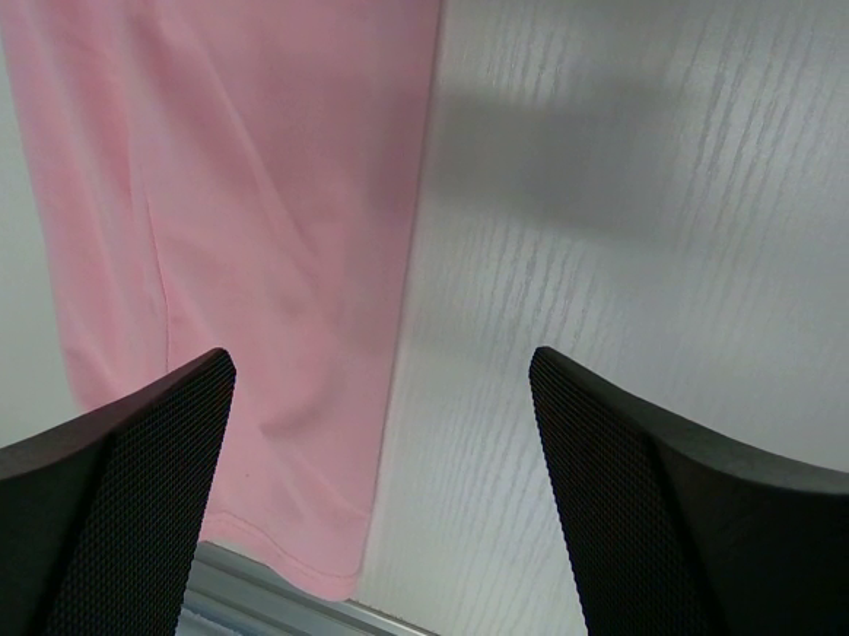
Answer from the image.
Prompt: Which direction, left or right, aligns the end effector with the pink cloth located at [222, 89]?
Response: Left.

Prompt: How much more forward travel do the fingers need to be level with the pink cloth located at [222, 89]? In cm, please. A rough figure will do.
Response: Roughly 12 cm ahead of the tips.

